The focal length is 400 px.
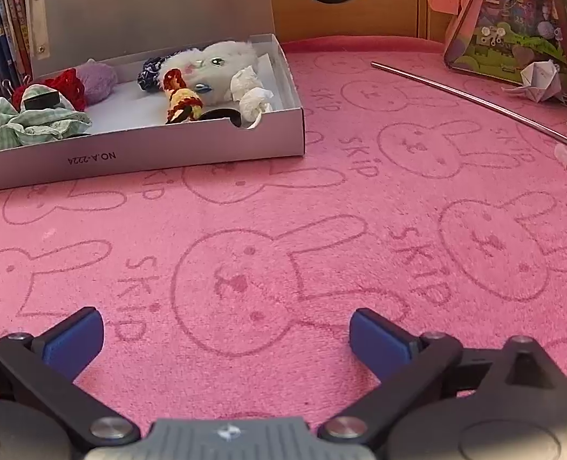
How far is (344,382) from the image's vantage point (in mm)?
145

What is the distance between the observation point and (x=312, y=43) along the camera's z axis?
1.522 ft

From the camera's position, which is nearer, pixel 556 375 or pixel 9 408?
pixel 9 408

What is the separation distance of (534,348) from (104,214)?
0.746 ft

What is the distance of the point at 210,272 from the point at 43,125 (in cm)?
21.4

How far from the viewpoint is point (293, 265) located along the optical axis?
19.2 centimetres

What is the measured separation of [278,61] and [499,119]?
21.9 cm

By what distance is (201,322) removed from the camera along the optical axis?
0.549 feet

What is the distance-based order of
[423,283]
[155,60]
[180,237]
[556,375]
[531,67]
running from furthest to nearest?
[155,60] > [531,67] > [180,237] > [423,283] > [556,375]

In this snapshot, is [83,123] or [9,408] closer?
[9,408]

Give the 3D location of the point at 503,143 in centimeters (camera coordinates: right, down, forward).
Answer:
(17.5, -6.5, 27.7)

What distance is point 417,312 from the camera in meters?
0.167

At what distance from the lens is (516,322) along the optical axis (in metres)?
0.158

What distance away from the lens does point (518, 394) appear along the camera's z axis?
0.205 feet

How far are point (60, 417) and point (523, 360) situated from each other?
98mm

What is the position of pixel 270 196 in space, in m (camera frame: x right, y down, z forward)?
(-0.008, -0.019, 0.236)

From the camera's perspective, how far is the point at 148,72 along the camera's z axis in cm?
37.2
